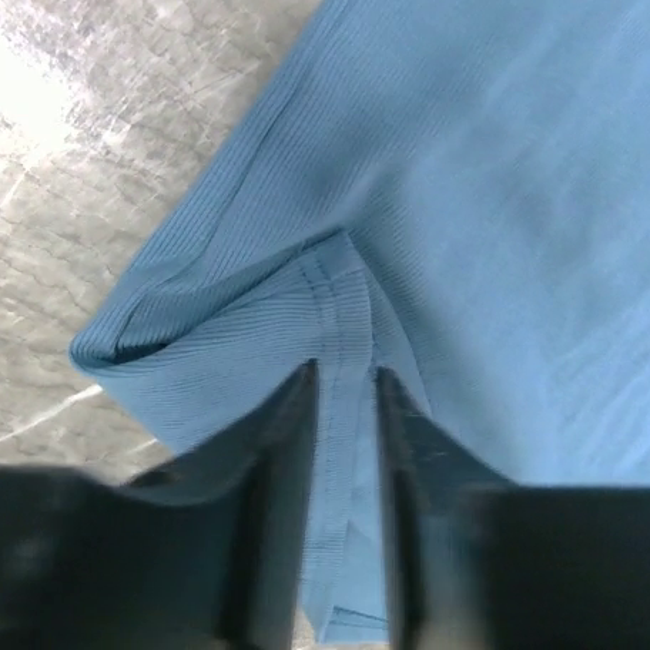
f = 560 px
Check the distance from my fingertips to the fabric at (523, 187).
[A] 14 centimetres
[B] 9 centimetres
B
